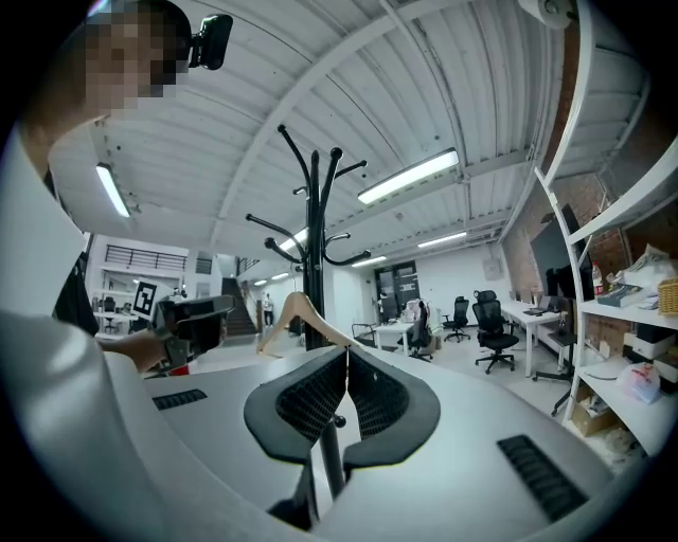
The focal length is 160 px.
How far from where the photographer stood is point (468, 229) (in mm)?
3226

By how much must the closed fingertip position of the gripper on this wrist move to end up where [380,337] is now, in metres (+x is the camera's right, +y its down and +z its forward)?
(0.697, 1.257, 2.814)

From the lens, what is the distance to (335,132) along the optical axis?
53.05 inches

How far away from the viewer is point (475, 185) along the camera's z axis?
207.7cm

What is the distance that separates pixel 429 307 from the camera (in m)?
2.554

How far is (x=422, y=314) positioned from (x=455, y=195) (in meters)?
2.240

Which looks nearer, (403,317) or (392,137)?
(392,137)

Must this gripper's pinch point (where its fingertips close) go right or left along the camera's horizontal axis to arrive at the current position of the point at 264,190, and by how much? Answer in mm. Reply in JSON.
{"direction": "left", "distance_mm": 1189}

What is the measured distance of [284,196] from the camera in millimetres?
2282

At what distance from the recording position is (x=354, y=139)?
56.52 inches

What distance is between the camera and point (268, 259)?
165.27 inches

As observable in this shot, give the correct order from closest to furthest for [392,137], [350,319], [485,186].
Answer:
[392,137], [485,186], [350,319]

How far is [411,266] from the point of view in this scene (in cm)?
499.1

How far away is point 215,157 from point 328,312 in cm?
421.0

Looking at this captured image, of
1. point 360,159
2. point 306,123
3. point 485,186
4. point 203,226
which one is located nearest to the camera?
point 306,123

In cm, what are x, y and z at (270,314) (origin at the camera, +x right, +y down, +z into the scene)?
(-282.1, 171.9, 560.9)

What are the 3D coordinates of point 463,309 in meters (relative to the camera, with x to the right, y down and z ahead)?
(3.028, 1.027, 3.490)

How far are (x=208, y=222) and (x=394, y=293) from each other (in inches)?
208.44

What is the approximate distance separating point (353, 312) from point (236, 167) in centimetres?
443.1

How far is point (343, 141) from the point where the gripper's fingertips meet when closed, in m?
1.975

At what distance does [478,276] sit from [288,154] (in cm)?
550.2

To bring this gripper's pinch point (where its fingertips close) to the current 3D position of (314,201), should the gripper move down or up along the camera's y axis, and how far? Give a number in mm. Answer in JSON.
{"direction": "up", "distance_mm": 237}

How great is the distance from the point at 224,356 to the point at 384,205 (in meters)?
4.678

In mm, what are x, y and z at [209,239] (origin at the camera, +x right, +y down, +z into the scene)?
(-3354, -738, 3213)

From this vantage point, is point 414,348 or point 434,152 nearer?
point 434,152

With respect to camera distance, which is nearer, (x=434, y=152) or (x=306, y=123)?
(x=306, y=123)

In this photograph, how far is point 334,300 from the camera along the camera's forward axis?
4646 mm
